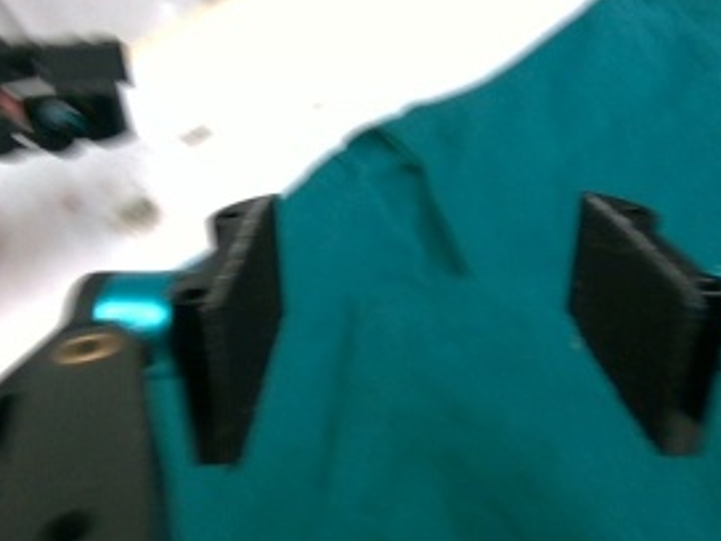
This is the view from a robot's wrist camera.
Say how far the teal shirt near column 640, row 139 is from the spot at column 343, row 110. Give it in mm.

152mm.

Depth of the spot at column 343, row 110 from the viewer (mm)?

313mm.

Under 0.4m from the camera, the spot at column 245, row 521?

Yes.

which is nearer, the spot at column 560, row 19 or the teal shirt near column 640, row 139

The teal shirt near column 640, row 139.

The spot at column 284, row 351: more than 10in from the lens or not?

No.

